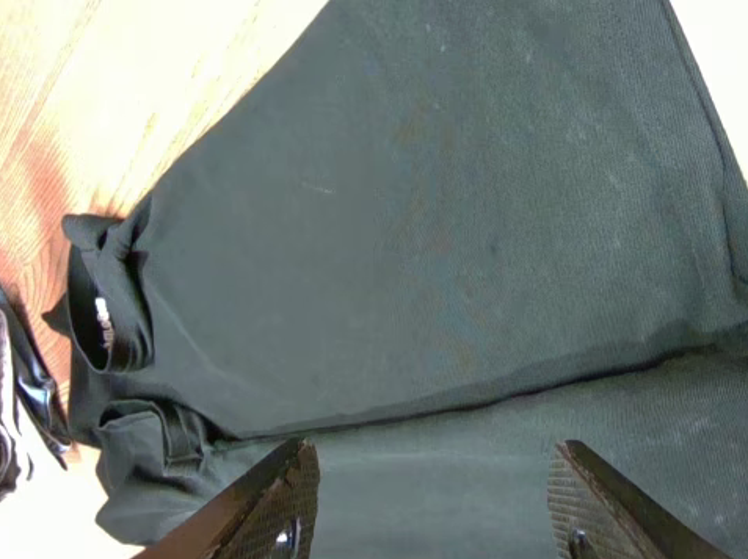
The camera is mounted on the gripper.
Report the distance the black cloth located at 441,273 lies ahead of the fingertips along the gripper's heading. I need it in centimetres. 17
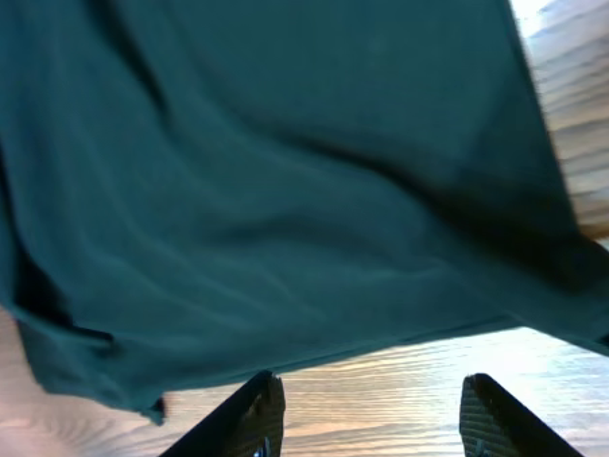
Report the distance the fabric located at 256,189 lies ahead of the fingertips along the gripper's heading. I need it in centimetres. 15
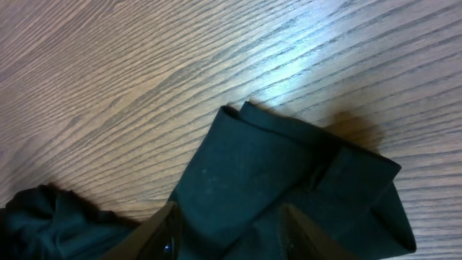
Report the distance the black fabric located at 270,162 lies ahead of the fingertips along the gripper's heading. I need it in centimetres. 10
